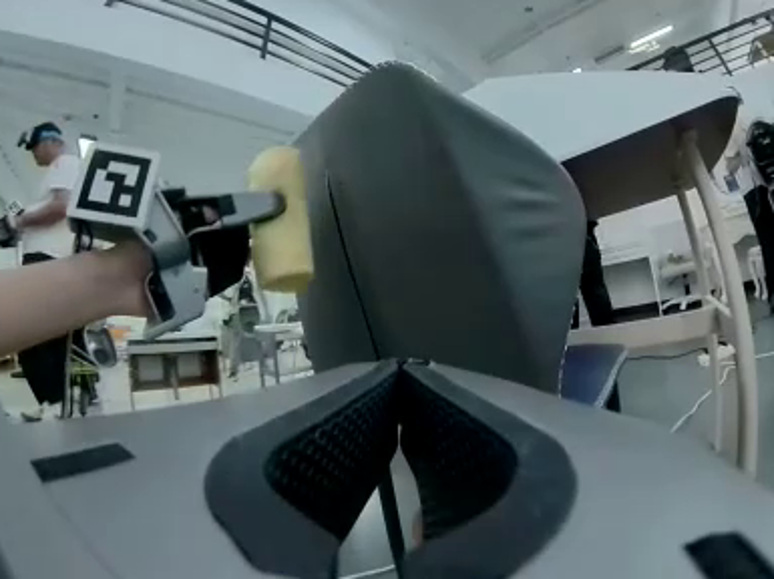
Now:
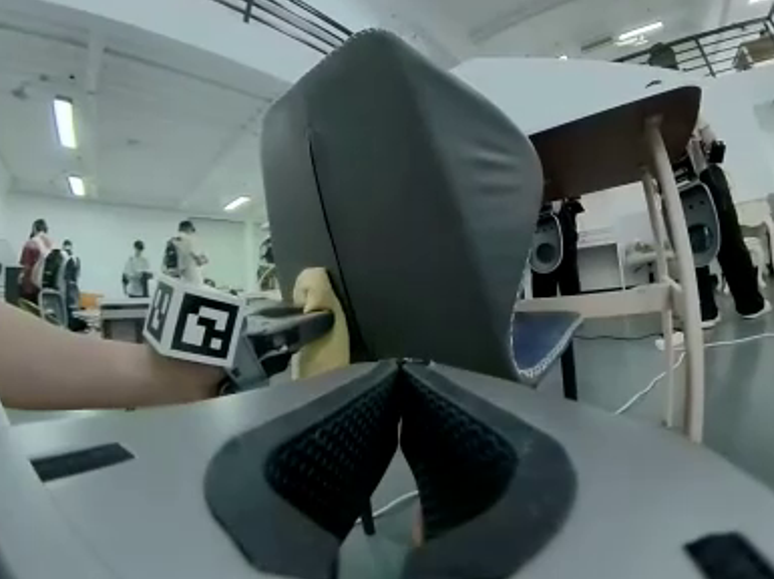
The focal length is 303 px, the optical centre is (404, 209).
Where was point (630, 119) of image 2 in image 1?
[666, 136]
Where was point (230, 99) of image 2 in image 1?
[251, 134]
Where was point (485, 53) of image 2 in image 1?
[499, 73]
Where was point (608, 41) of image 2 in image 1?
[620, 50]
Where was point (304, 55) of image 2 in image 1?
[322, 88]
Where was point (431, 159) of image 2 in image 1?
[464, 201]
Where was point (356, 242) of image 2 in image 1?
[386, 291]
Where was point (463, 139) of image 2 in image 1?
[498, 176]
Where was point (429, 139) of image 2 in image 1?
[460, 179]
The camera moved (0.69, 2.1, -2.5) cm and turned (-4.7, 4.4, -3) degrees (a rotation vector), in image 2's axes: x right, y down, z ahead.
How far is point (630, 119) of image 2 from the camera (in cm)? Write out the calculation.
Match in image 1: (666, 136)
Lens distortion: too large to triangulate
Depth by eye ≈ 39.1 cm
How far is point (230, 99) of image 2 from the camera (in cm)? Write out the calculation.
Match in image 1: (251, 134)
Lens distortion: too large to triangulate
Depth by eye ≈ 308.5 cm
